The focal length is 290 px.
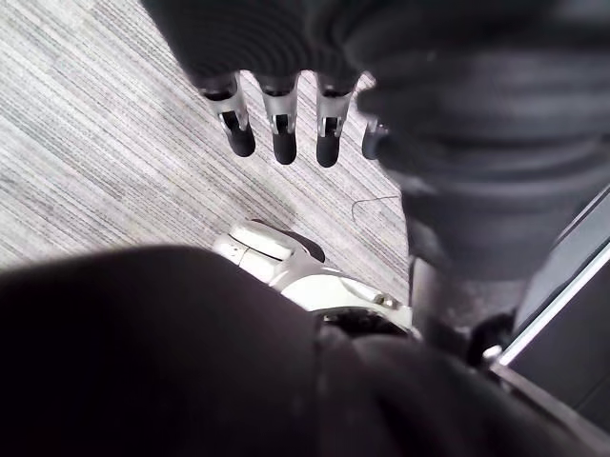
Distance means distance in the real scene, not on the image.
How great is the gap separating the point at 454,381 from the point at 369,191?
54.8cm

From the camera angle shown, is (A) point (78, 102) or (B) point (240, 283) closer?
(B) point (240, 283)

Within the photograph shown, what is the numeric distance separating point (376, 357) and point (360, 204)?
540 millimetres

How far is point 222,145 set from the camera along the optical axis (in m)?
0.550

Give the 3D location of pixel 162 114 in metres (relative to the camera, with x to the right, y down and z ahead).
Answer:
(-0.279, -0.224, 0.532)

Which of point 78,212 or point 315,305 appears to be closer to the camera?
point 315,305

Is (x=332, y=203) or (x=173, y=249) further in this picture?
(x=332, y=203)

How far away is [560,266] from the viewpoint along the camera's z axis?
53.5cm

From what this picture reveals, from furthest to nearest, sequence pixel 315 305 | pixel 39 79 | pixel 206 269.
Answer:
pixel 39 79, pixel 315 305, pixel 206 269

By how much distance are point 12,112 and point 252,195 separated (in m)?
0.440

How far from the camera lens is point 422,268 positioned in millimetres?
82

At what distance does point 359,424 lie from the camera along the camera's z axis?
0.186ft

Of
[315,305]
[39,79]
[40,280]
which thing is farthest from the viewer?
[39,79]

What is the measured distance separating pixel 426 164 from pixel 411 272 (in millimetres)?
37

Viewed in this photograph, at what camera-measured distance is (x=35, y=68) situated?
496 mm

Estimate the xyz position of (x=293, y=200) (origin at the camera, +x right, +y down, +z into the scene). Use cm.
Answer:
(-4.2, -7.3, 58.1)

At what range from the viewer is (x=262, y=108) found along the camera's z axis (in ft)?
1.792

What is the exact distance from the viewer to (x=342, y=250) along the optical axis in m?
0.608

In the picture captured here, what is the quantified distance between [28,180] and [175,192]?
26.0 cm

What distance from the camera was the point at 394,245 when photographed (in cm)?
61.7

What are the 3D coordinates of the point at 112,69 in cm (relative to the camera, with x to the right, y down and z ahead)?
(-35.6, -29.7, 51.0)

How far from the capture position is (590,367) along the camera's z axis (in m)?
0.555

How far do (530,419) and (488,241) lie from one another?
4.0 cm
